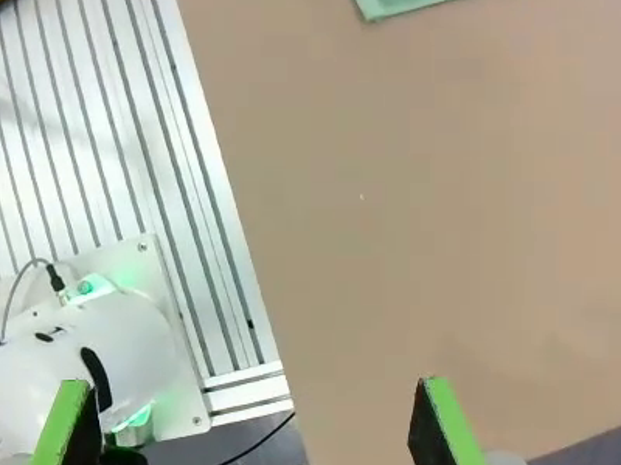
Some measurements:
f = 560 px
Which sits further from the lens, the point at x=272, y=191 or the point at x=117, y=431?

point at x=117, y=431

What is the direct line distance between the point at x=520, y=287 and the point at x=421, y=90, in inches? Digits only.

7.4

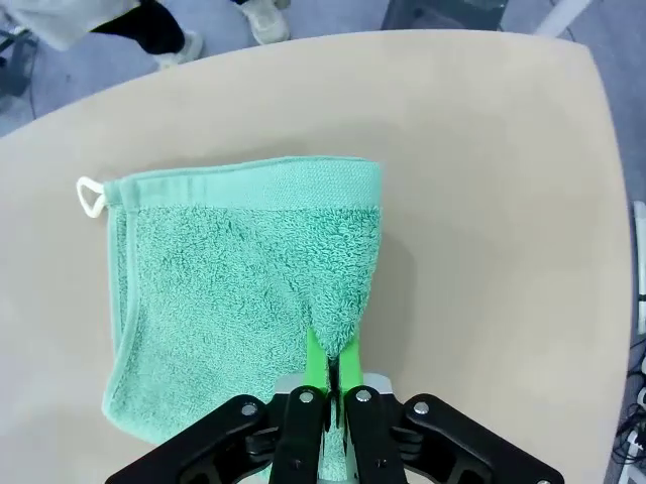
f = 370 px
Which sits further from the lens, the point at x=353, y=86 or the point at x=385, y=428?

point at x=353, y=86

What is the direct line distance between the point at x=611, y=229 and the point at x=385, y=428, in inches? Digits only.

8.6

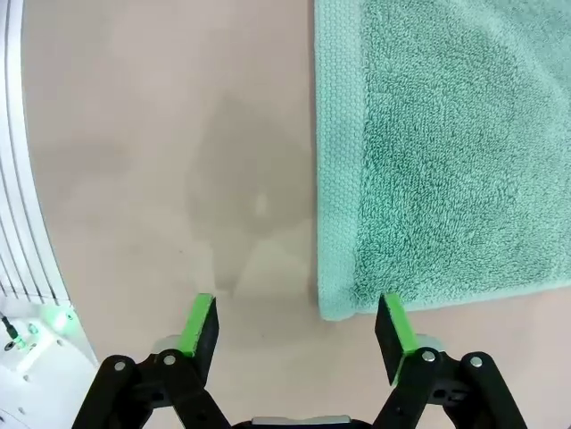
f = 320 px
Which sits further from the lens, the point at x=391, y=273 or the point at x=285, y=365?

point at x=285, y=365

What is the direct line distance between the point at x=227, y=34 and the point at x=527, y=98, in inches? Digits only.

5.6

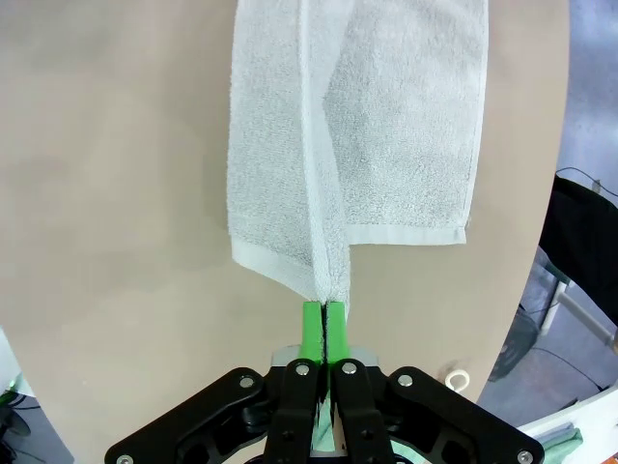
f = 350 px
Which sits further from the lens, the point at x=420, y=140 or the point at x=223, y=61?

point at x=420, y=140

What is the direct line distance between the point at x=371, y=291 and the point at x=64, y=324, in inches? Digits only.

12.1

